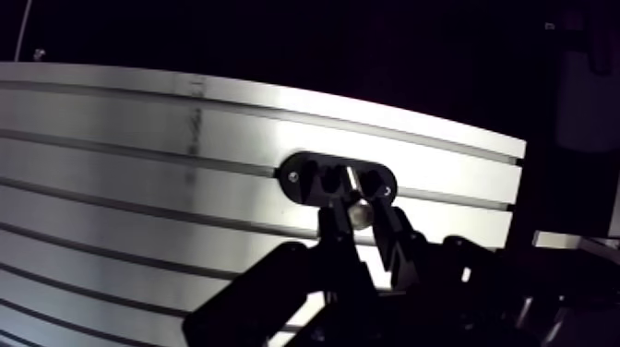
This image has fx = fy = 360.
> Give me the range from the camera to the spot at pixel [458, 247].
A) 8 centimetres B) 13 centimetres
B) 13 centimetres
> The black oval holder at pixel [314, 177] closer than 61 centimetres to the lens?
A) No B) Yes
B) Yes
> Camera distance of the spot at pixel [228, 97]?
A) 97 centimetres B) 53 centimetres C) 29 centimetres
C) 29 centimetres
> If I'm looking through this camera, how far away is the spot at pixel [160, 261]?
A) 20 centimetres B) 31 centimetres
B) 31 centimetres
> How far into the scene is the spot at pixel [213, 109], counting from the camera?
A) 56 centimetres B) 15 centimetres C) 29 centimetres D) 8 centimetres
C) 29 centimetres
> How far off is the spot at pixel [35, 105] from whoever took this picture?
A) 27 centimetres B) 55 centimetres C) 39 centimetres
A) 27 centimetres
